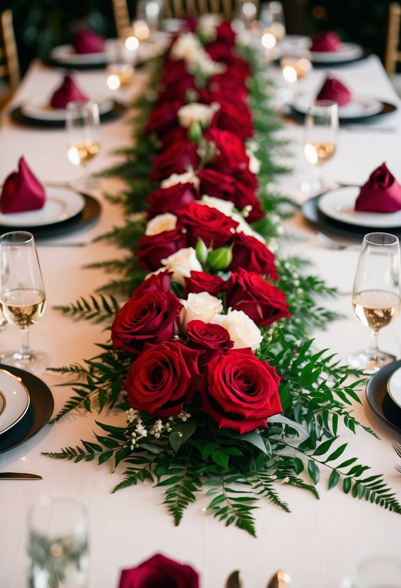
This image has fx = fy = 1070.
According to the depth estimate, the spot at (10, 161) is 2.79 m from the camera.
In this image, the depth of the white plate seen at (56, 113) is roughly 3.06 m.
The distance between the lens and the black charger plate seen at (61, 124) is 3.00 m.
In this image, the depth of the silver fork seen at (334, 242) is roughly 2.33 m.
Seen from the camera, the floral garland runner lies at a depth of 1.82 m.
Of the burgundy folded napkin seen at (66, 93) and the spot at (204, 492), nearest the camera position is the spot at (204, 492).
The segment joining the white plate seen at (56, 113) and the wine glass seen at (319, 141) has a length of 0.88 m.
